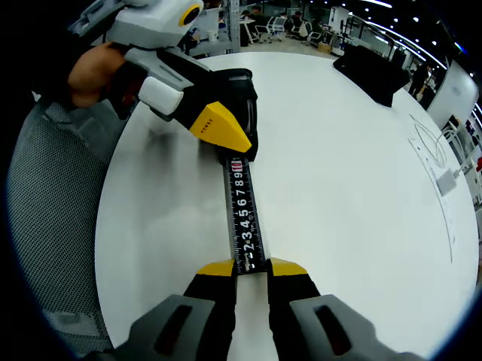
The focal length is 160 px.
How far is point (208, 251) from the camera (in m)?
0.128
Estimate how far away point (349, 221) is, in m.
0.137
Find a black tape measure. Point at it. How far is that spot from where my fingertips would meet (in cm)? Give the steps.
Where the fingertips would meet: pixel (252, 257), depth: about 12.5 cm
Black tape measure: pixel (246, 240), depth: about 11.6 cm
Ahead = object depth - fingertip depth = 11.6 - 12.5 = -0.9 cm
Right of the fingertips: about -0.5 cm
Down from the fingertips: about -2.0 cm
Total distance = sqrt(ahead^2 + right^2 + down^2) = sqrt((-0.9)^2 + (-0.5)^2 + (-2.0)^2) = 2.2 cm
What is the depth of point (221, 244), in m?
0.132
